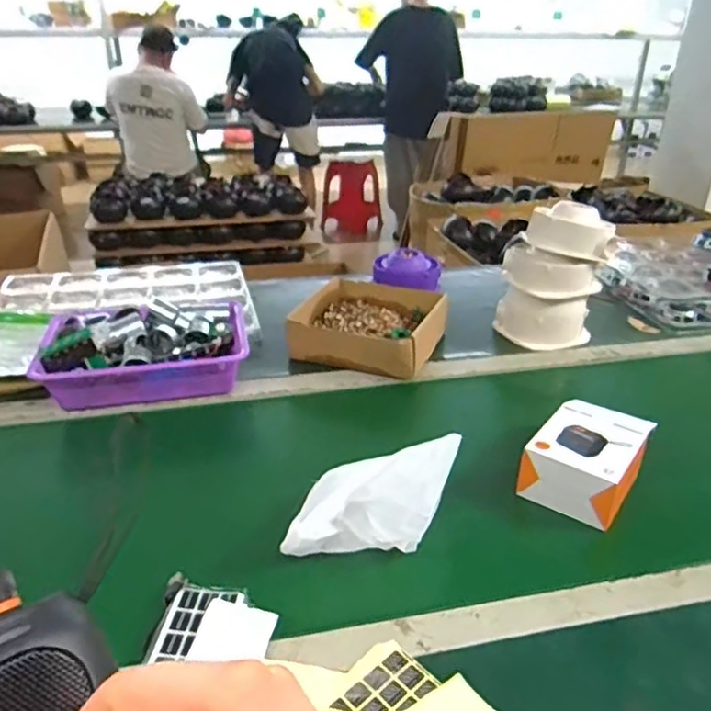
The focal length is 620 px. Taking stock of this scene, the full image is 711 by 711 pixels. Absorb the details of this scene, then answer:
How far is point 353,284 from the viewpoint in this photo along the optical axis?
1.092 meters

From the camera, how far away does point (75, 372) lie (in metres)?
0.790

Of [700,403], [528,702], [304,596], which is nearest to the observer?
[528,702]

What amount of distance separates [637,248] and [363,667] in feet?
3.771

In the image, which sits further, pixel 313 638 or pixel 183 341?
pixel 183 341

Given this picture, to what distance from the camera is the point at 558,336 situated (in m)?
0.996

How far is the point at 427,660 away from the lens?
1.611 feet

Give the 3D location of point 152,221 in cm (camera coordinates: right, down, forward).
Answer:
(-81.9, -54.0, 249.5)

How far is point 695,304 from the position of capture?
108.1 centimetres

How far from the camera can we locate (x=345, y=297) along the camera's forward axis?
109.5cm

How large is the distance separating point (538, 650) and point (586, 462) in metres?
0.210

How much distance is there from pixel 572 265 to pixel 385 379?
0.338 metres

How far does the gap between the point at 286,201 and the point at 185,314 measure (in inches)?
67.84

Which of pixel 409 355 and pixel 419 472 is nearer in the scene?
pixel 419 472

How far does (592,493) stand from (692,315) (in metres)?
0.611

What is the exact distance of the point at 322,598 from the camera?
0.639 metres

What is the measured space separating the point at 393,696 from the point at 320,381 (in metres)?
0.498

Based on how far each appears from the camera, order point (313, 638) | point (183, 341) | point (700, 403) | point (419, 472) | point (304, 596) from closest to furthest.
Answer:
point (313, 638)
point (419, 472)
point (304, 596)
point (183, 341)
point (700, 403)

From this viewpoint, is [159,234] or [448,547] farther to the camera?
[159,234]

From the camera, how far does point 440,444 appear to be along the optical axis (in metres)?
0.604

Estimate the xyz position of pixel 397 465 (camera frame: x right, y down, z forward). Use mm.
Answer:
(39, 102, 571)

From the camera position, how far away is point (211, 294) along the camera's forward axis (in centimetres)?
117.9

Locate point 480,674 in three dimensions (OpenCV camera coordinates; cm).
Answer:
(9.8, 24.8, 47.8)
